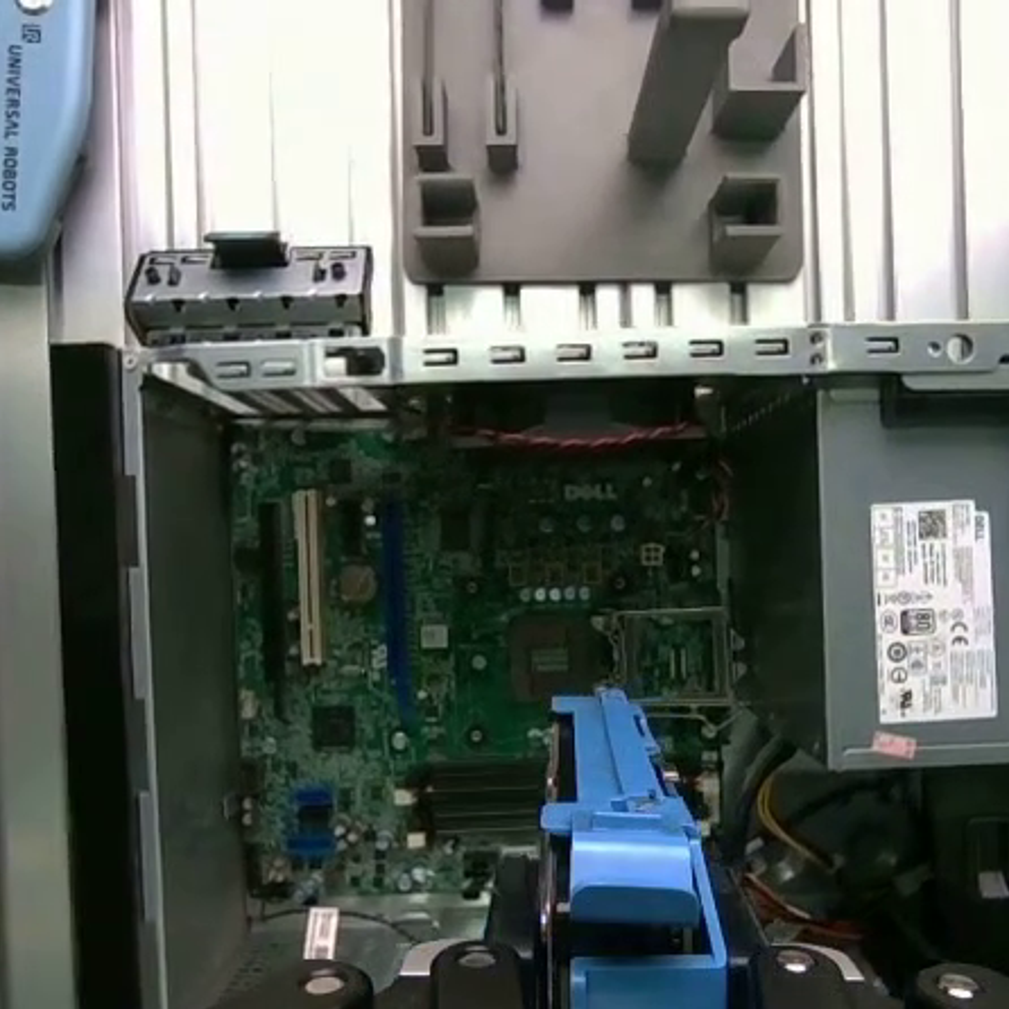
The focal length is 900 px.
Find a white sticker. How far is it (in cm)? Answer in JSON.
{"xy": [935, 611], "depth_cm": 31.4}
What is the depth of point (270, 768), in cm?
44.8
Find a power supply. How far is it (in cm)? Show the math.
Pixel: (851, 566)
Opposite edges: (931, 419), (941, 765)
Apparent size = sqrt((941 - 931)^2 + (765 - 419)^2) = 346 px
Physical size ≈ 12.2 cm
Depth = focal length * physical size / apparent size = 900 * 12.2 / 346 = 31.7 cm
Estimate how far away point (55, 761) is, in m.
0.47
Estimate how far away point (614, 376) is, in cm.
29.5
